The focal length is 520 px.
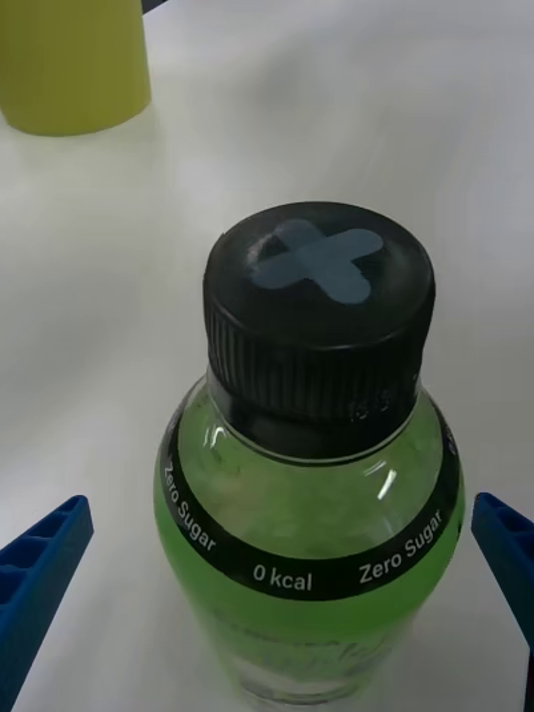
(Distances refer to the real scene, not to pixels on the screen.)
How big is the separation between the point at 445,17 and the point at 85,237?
634mm

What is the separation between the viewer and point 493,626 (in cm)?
22.9

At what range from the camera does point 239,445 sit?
83 millimetres

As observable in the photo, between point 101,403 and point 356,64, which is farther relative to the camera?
point 356,64

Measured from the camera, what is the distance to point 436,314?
1.167 feet

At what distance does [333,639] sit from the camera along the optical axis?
0.291ft

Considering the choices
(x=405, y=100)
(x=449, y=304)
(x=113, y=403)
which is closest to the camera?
(x=113, y=403)

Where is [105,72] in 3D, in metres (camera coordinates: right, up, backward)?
(-0.154, 0.271, -0.505)

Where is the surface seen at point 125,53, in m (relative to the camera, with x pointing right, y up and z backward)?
(-0.137, 0.293, -0.512)

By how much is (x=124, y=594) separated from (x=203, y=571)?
0.595 ft

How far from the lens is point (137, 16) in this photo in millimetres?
513

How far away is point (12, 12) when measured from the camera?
0.44m

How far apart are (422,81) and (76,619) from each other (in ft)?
2.05

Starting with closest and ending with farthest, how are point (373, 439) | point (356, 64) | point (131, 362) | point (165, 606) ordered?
point (373, 439) < point (165, 606) < point (131, 362) < point (356, 64)

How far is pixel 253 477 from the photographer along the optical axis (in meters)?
0.08

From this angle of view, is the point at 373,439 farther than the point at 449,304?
No

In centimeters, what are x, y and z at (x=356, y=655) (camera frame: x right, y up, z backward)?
(1.8, -6.0, -10.2)

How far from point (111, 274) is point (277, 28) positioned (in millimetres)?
528

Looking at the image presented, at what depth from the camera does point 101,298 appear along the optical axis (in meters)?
0.38

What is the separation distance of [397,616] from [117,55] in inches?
21.92

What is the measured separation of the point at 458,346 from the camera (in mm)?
336

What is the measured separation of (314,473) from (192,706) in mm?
190

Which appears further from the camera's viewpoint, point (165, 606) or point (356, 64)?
point (356, 64)
